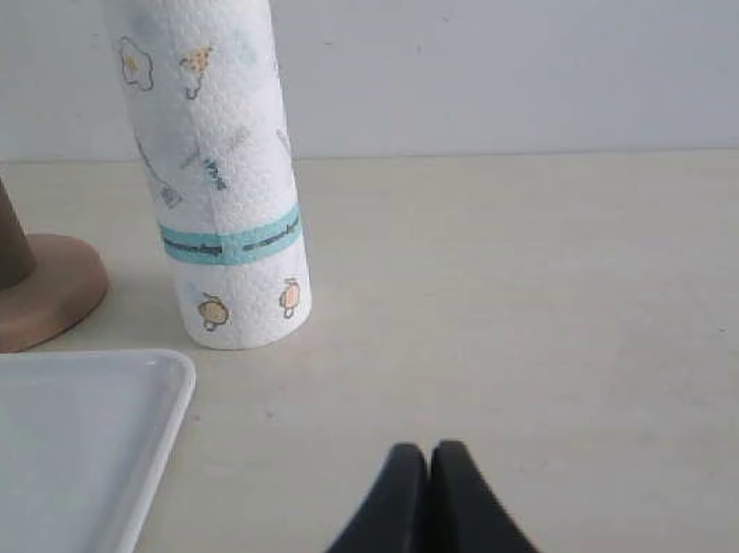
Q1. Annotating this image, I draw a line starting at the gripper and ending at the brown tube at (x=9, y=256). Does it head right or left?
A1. Left

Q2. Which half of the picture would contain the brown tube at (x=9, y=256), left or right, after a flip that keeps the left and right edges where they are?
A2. Left

